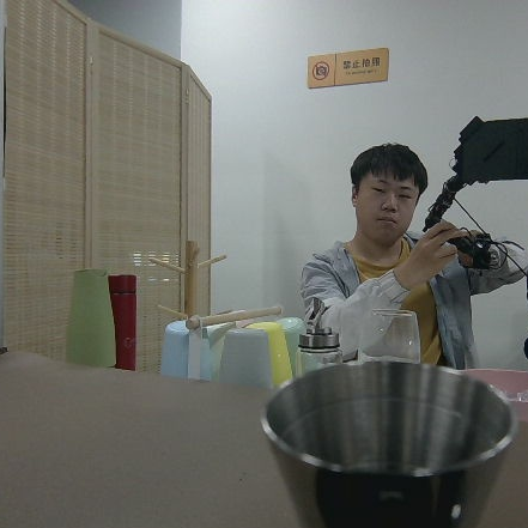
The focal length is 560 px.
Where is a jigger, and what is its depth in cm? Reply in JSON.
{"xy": [388, 449], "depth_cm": 26.1}
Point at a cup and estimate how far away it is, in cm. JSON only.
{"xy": [390, 329], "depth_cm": 65.9}
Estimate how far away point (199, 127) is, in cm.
216.9
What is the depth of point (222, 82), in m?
2.854
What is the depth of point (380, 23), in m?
2.552
